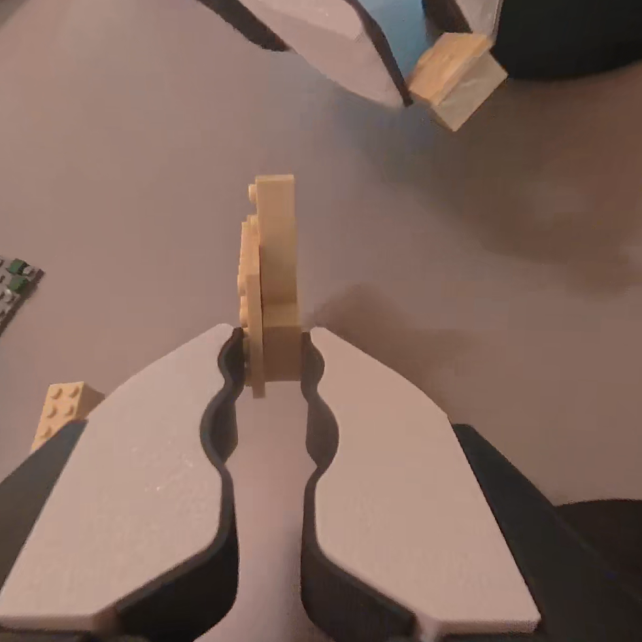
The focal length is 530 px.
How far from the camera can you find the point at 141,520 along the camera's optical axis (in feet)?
0.230

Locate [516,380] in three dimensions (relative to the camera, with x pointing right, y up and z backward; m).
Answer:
(0.059, -0.020, -0.167)

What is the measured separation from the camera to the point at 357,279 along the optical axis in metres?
0.202

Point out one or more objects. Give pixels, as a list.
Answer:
- tan plate assembly (271, 259)

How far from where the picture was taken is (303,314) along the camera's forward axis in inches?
7.87

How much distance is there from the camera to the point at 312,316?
0.198m

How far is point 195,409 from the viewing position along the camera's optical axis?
0.093 m

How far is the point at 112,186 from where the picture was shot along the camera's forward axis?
0.889 feet

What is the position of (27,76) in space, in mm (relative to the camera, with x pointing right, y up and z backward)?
(-200, 163, -358)

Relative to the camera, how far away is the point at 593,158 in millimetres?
205

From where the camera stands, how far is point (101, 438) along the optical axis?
0.279 feet
